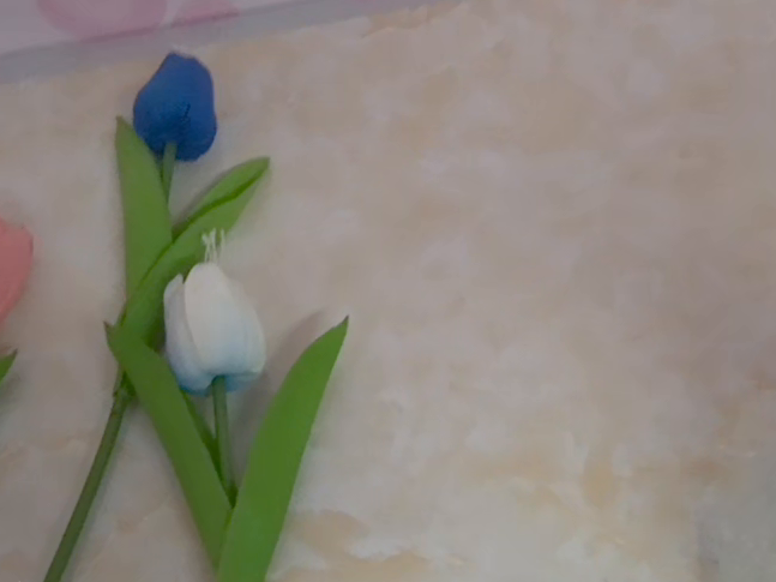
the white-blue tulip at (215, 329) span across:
0.033 metres
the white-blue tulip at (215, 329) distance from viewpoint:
0.272 metres
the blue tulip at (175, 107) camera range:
0.323 metres
